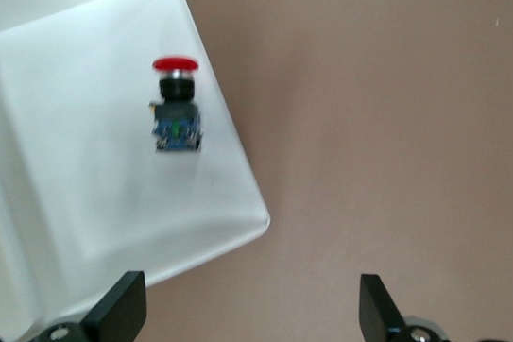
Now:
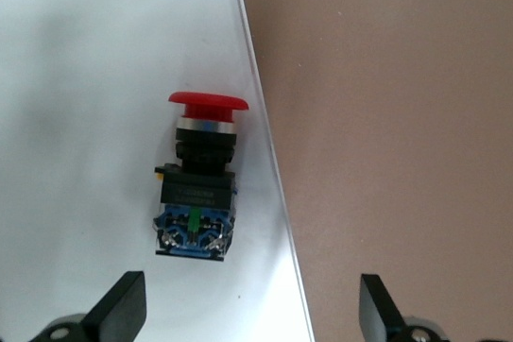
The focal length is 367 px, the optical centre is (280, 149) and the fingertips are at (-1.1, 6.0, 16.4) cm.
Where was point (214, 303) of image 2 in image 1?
[199, 189]
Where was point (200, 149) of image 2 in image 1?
[173, 88]
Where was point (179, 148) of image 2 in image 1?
[161, 91]
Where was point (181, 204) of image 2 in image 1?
[167, 120]
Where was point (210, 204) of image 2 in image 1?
[183, 117]
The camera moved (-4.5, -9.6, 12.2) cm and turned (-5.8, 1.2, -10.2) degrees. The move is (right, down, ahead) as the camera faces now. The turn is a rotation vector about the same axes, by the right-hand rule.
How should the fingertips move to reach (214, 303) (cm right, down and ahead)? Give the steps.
In image 1: (199, 189)
Lens distortion: small
Corrected for the turn = (199, 189) rotated by (5.8, -1.2, 10.2) degrees = (189, 136)
Shift in y = 136 - 303 = -167 px
Pixels from centre = 136 - 149 = -13 px
Depth = (focal length * move down - pixels from centre * move ahead) / shift = (367 * (-9.6) - (-13) * 12.2) / (-167) = (-3523.2 - (-158.6)) / (-167) = -3364.6 / (-167) = 20.1 cm
Right of the camera = (x - centre x) * depth / focal length = (214 - 280) * 20.1 / 367 = -3.6 cm
Down from the camera = (y - centre y) * depth / focal length = (303 - 149) * 20.1 / 367 = 8.4 cm
From the fingertips = (right, down, depth) - fingertips = (-3.6, 8.4, 20.1) - (-1.1, 6.0, 16.4) = (-2.5, 2.4, 3.7) cm
If I closed now, would that point be between the fingertips? no
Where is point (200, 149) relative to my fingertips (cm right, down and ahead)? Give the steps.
In image 1: (173, 88)
Lens distortion: small
Corrected for the turn = (173, 88) rotated by (5.8, -1.2, 10.2) degrees = (178, 29)
Shift in y = 29 - 149 = -120 px
Pixels from centre = 29 - 149 = -120 px
Depth = (focal length * move down - pixels from centre * move ahead) / shift = (367 * (-9.6) - (-120) * 12.2) / (-120) = (-3523.2 - (-1464)) / (-120) = -2059.2 / (-120) = 17.2 cm
Right of the camera = (x - centre x) * depth / focal length = (200 - 280) * 17.2 / 367 = -3.7 cm
Down from the camera = (y - centre y) * depth / focal length = (149 - 149) * 17.2 / 367 = 0.0 cm
From the fingertips = (right, down, depth) - fingertips = (-3.7, 0.0, 17.2) - (-1.1, 6.0, 16.4) = (-2.6, -6.0, 0.8) cm
If I closed now, would that point be between the fingertips? no
